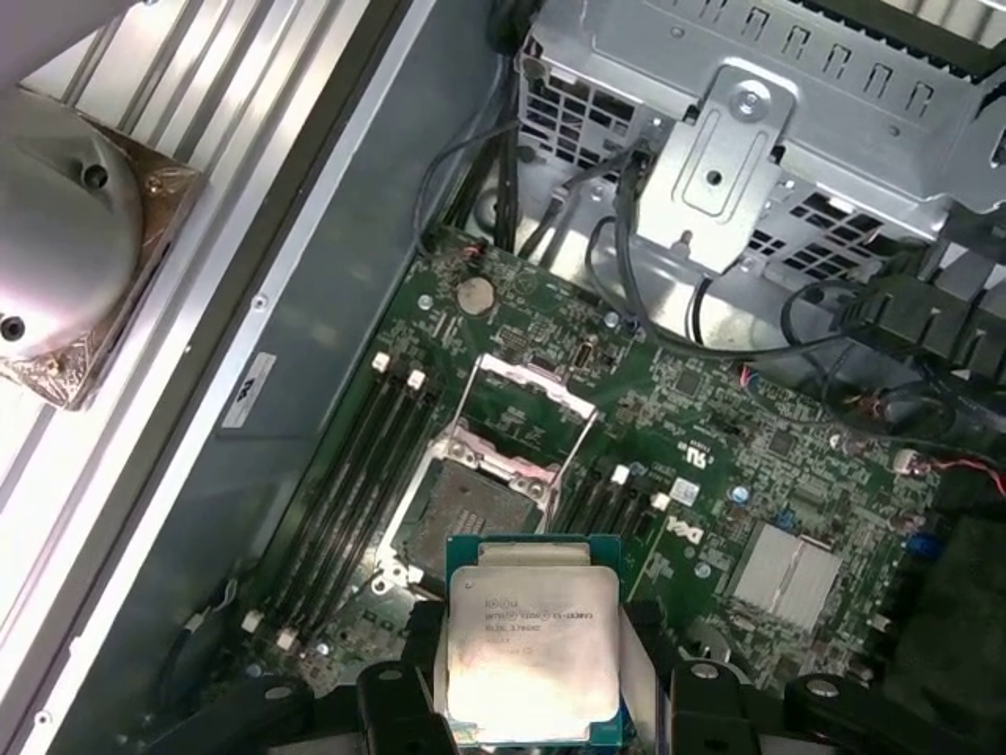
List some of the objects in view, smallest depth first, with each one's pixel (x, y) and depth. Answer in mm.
metal cpu socket: [532, 658], 154 mm
black cable: [626, 195], 269 mm
black cable: [618, 161], 313 mm
black cable: [609, 298], 318 mm
black cable: [786, 326], 321 mm
black ram slot: [637, 505], 323 mm
green motherboard: [756, 524], 324 mm
black ram slot: [582, 497], 325 mm
black ram slot: [349, 466], 329 mm
black ram slot: [401, 458], 330 mm
black ram slot: [310, 522], 330 mm
black ram slot: [370, 467], 332 mm
black cable: [704, 285], 340 mm
black cable: [506, 216], 352 mm

